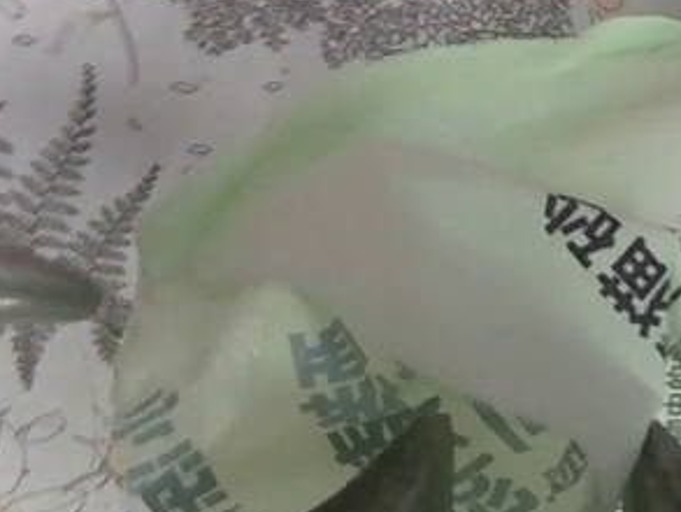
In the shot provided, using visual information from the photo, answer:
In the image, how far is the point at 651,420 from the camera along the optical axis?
0.490 ft

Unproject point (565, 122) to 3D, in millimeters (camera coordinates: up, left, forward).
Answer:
(24, -41, 180)

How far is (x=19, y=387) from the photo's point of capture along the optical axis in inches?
10.07

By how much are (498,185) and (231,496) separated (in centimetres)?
6.9

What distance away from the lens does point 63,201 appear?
0.259 m

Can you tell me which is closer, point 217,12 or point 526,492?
point 526,492

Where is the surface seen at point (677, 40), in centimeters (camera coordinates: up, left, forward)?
(4.3, -6.6, 19.2)

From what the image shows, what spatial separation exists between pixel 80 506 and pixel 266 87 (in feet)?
0.367

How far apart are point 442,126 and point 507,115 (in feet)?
0.041

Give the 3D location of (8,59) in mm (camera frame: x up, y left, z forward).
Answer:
(46, 76, 260)

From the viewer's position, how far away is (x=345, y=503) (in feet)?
0.350

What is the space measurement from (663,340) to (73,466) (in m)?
0.158

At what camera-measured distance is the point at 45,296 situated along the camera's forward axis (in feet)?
0.708

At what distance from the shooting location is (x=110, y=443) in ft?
0.841

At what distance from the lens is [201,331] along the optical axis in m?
0.173

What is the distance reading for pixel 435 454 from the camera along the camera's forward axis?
128 millimetres

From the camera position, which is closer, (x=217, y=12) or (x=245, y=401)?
(x=245, y=401)

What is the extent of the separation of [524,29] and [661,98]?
0.097 meters

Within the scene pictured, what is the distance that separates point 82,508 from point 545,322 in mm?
147

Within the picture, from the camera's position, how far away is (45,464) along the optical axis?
0.255m

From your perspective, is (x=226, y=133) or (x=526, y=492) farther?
(x=226, y=133)
